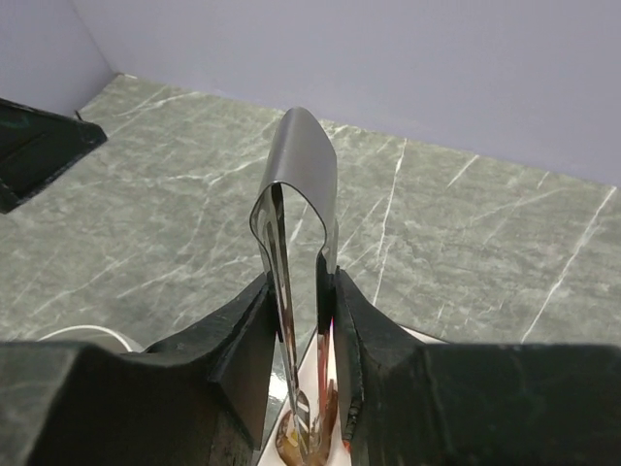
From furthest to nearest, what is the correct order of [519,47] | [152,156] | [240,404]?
[152,156] > [519,47] > [240,404]

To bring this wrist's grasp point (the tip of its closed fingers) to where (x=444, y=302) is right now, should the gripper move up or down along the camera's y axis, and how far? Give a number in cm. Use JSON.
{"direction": "down", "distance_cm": 5.2}

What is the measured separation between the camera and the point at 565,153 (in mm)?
426

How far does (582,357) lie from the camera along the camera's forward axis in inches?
1.30

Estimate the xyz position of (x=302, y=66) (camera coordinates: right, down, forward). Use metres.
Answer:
(-0.020, -0.216, 0.500)

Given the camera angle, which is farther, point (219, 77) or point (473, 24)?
point (219, 77)

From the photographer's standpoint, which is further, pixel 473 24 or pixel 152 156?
pixel 152 156

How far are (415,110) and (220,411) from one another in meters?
0.464

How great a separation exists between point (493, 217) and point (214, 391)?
41.8 centimetres

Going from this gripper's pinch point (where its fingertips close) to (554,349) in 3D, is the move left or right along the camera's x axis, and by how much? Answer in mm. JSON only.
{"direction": "right", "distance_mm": 26}

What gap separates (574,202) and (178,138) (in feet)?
1.723

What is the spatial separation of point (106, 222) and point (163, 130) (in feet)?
0.560

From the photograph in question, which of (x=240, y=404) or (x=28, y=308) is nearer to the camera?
(x=240, y=404)

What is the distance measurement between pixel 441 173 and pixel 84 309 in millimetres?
445

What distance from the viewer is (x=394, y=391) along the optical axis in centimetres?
4.3

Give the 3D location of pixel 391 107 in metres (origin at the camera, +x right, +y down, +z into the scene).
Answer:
(0.094, -0.157, 0.485)

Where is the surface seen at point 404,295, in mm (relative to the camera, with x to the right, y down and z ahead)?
(88, 66, 387)

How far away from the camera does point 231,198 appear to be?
0.488 m

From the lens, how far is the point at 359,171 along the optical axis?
0.483 m

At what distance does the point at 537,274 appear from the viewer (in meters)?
0.380

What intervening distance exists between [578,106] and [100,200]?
23.00 inches

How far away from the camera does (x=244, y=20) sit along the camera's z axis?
48.5 cm

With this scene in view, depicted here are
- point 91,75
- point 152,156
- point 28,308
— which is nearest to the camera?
point 28,308

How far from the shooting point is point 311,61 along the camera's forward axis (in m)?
0.488

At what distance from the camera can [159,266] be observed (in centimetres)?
44.6

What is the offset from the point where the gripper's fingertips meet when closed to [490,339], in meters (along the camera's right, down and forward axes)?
(0.166, 0.082, 0.203)

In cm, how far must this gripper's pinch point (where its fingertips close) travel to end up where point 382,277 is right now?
26.4
